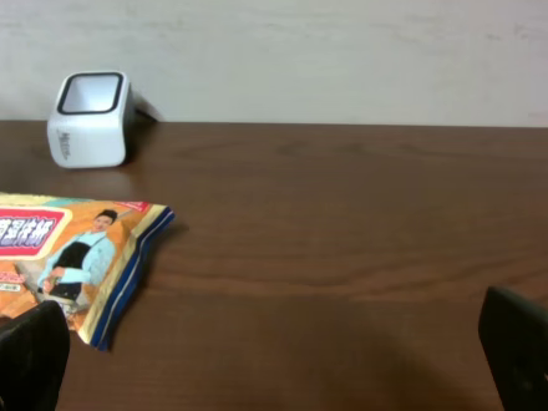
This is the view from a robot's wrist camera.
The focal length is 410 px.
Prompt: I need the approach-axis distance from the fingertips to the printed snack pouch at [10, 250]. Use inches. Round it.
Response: Roughly 7 in.

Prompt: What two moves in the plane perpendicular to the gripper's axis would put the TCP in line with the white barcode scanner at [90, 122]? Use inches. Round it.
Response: Left by 8 in, down by 2 in.

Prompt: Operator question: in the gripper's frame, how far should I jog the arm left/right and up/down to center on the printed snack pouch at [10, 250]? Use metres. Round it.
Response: Left by 0.20 m, down by 0.10 m.

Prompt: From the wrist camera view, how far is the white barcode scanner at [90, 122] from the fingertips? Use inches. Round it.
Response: Roughly 17 in.

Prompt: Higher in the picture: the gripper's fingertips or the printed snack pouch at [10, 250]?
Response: The printed snack pouch at [10, 250].

